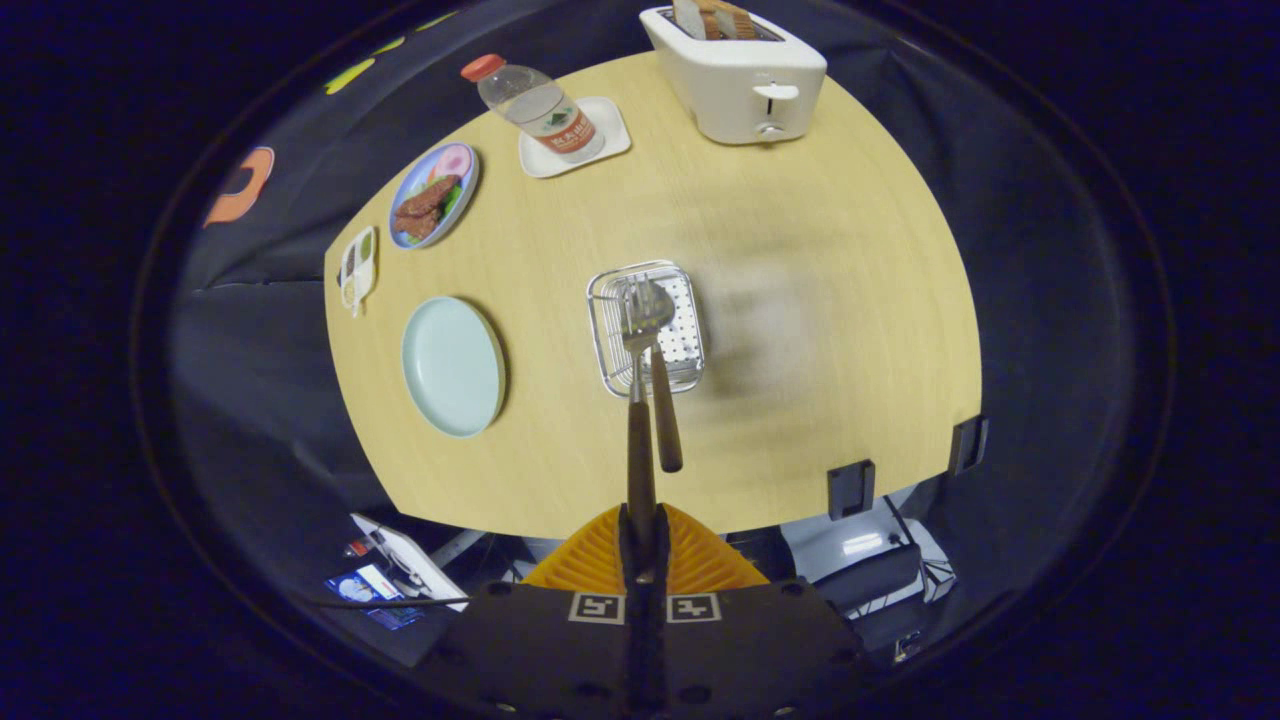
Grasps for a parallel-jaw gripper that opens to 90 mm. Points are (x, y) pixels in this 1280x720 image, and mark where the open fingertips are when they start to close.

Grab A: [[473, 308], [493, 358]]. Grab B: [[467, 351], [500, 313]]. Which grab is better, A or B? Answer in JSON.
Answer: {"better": "B", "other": "too_narrow"}

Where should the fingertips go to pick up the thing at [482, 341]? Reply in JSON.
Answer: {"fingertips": [[462, 341], [486, 305]]}

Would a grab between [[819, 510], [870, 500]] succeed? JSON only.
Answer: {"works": true}

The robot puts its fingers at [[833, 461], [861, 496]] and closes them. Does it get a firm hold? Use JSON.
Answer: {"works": false, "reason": "finger_hits_object"}

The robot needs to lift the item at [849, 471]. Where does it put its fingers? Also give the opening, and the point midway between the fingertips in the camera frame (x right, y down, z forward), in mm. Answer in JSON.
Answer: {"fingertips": [[817, 488], [877, 470]], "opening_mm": 78, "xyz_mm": [222, 146, 286]}

